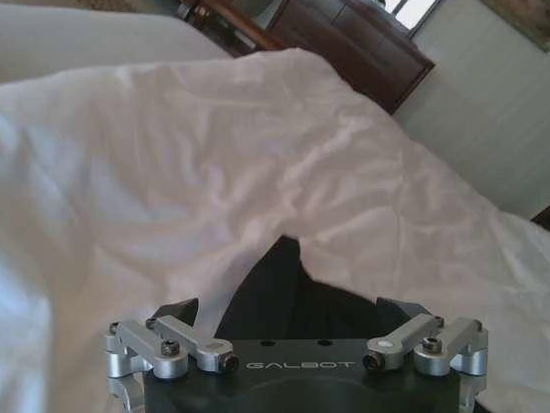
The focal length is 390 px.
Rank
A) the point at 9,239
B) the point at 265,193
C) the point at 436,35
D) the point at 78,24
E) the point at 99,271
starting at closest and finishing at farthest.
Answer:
the point at 9,239 → the point at 99,271 → the point at 265,193 → the point at 78,24 → the point at 436,35

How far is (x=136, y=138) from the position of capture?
0.388 metres

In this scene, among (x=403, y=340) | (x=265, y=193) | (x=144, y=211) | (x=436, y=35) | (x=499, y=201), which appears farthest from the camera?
(x=499, y=201)

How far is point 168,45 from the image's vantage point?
3.938 feet

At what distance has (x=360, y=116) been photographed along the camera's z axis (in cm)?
116.5

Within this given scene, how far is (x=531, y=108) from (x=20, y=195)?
356.0 centimetres

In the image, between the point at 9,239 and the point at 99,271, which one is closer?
the point at 9,239

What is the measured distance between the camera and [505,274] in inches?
34.26

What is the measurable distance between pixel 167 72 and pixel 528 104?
3.285m

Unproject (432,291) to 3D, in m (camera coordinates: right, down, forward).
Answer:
(0.231, 0.125, 0.577)

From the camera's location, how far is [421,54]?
2692 mm

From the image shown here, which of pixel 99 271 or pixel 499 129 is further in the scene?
pixel 499 129

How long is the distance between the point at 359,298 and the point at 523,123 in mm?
3316

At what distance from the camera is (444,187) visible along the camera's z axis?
1.129 meters

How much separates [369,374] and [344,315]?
266 millimetres

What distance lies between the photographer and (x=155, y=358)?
115 mm

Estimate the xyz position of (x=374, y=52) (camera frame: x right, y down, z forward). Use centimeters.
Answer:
(68.9, -106.9, 275.5)

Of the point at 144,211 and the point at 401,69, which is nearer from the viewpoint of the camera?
the point at 144,211

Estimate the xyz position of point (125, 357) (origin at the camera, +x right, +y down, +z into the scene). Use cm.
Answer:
(-5.5, 5.6, 14.3)

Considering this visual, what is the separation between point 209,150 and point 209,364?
1.306 feet

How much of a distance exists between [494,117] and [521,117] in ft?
0.611

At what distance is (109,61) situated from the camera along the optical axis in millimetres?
903

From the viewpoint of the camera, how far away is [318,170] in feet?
2.184
